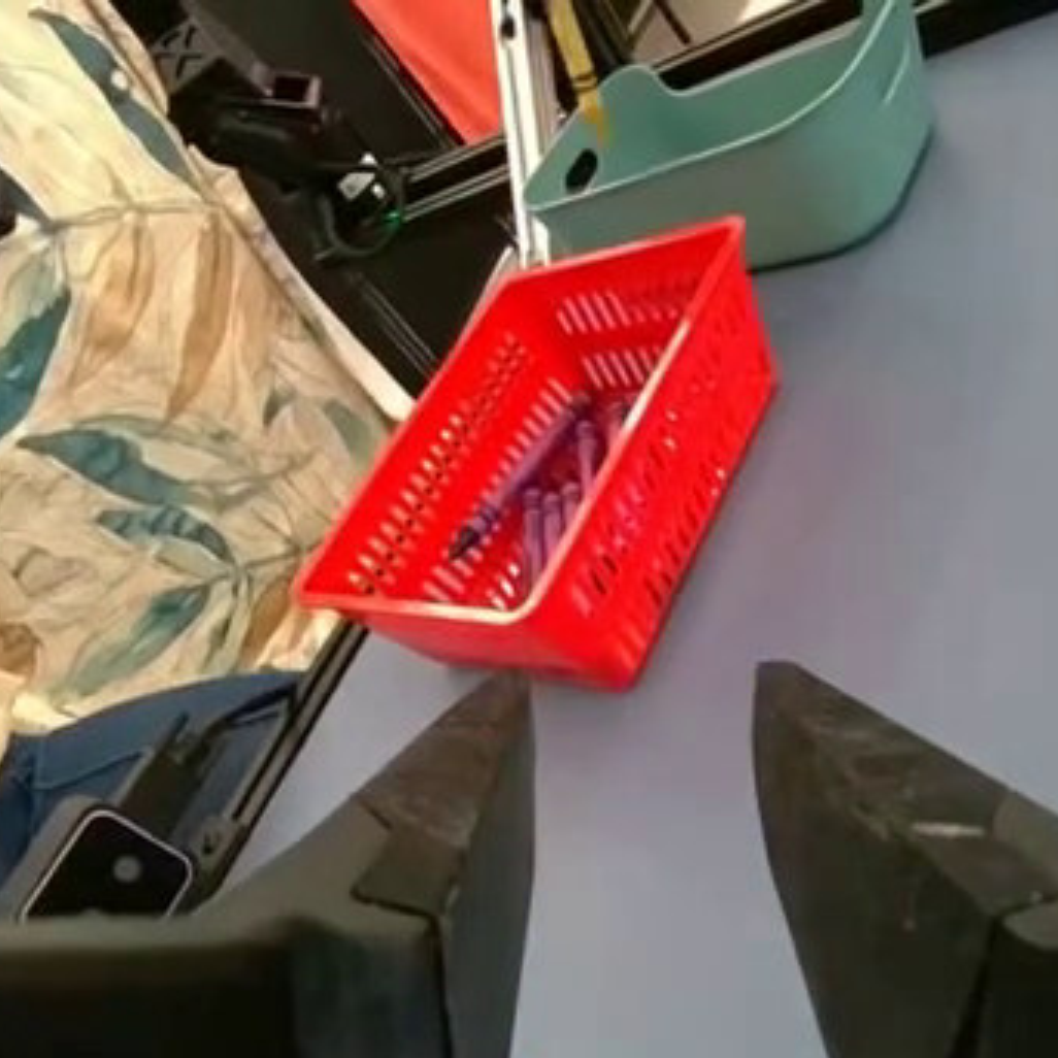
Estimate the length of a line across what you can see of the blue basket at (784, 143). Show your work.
Actual span ~ 15.0 cm
Opposite edges: (536, 213), (930, 104)
Apparent span = sqrt((930 - 536)**2 + (213 - 104)**2) = 409 px
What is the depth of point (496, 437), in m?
0.370
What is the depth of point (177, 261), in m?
1.807
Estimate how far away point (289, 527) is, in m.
2.074
